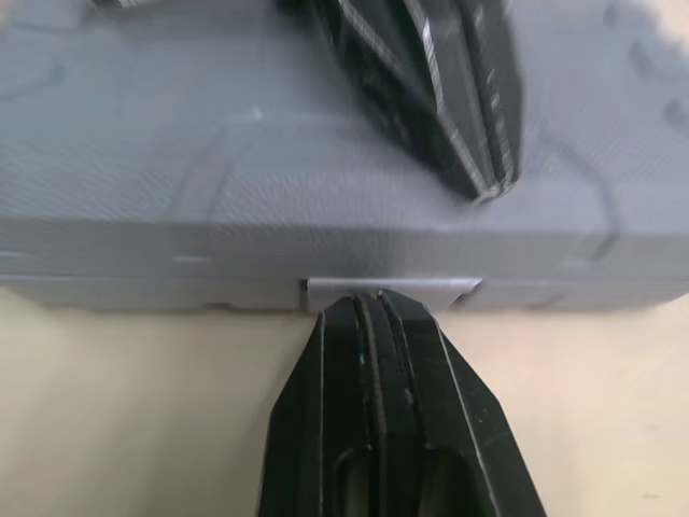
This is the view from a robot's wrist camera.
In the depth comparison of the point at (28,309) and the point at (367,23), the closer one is the point at (367,23).
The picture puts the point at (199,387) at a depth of 10 cm.
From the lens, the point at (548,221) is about 8 cm away.
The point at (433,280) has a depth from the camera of 9 cm.
